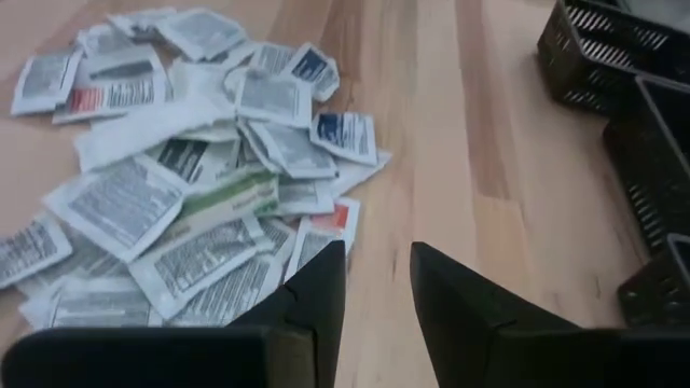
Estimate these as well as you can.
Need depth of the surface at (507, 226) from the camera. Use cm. It's about 23.9 cm away.
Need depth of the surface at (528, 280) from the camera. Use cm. It's about 21.9 cm away.
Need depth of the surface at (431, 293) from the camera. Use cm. It's about 8.6 cm away.
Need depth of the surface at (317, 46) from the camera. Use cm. It's about 29.7 cm away.
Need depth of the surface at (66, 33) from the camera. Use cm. It's about 23.8 cm away.
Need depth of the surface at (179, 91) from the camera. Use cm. It's about 22.4 cm away.
